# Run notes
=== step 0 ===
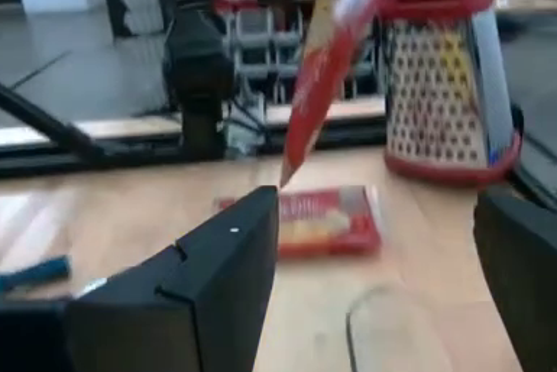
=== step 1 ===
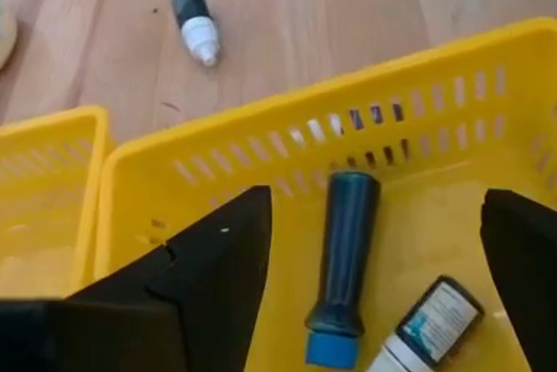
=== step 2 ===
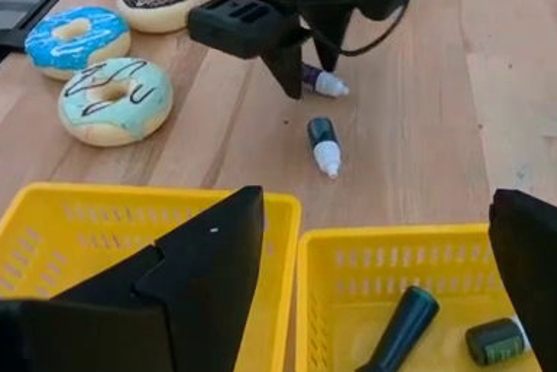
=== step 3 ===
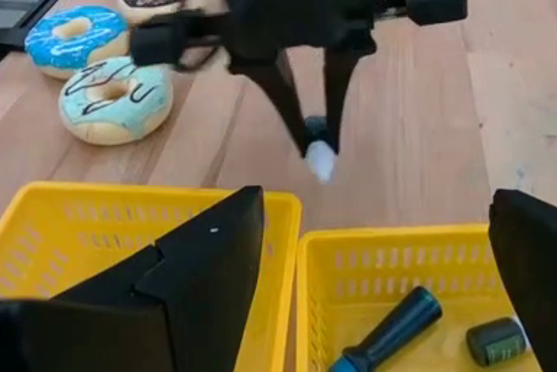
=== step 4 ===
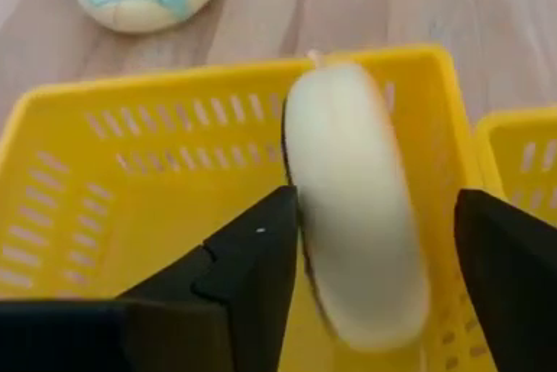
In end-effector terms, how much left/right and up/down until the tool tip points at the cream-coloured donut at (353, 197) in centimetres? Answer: left: 0.5 cm; up: 0.4 cm
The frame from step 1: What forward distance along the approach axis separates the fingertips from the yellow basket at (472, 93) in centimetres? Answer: 5.3 cm
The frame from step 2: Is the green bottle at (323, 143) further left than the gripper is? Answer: yes
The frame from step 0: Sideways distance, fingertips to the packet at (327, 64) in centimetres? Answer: left: 1.2 cm
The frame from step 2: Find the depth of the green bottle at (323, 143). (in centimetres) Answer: 32.6 cm
